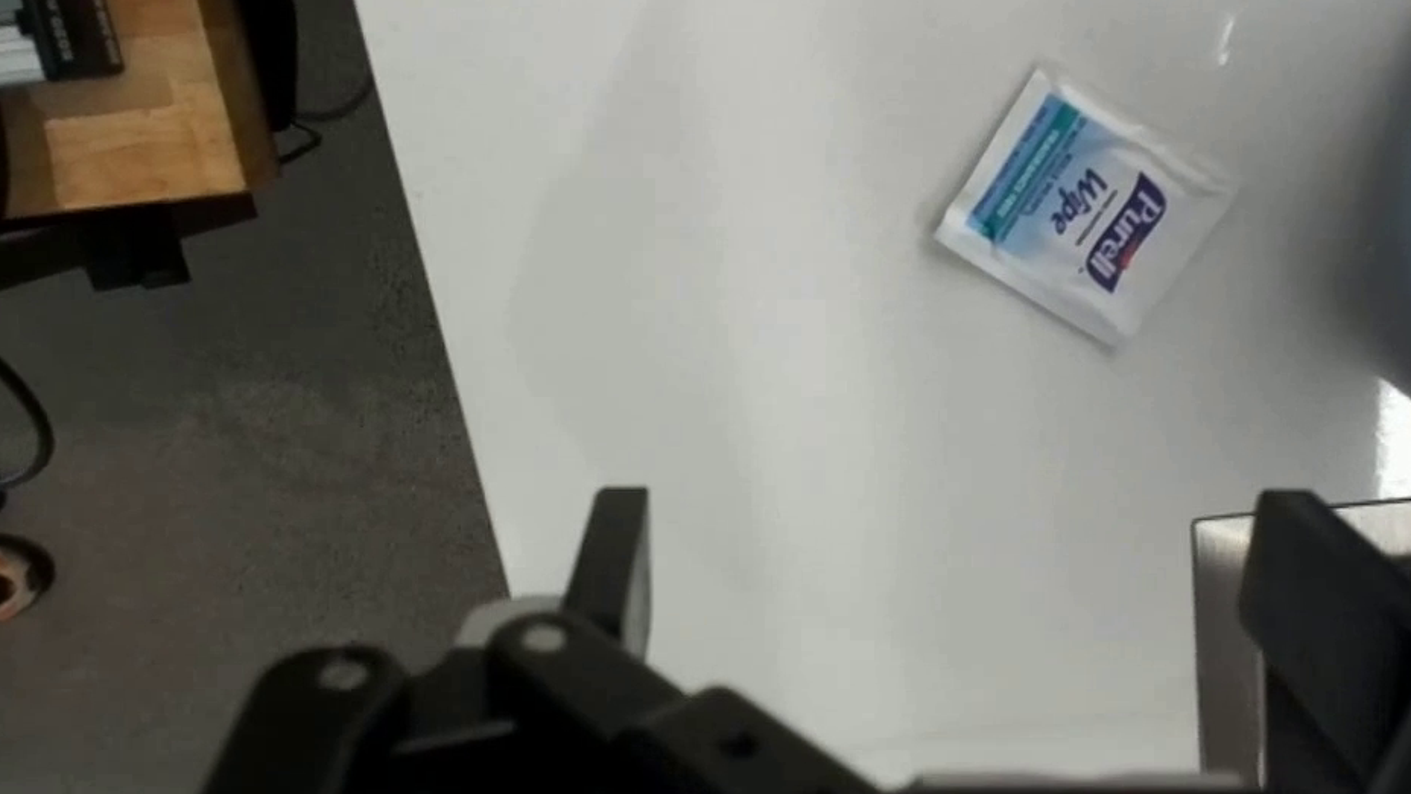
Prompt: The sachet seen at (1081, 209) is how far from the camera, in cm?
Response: 27.9

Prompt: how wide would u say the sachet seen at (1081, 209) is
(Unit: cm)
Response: 6.0

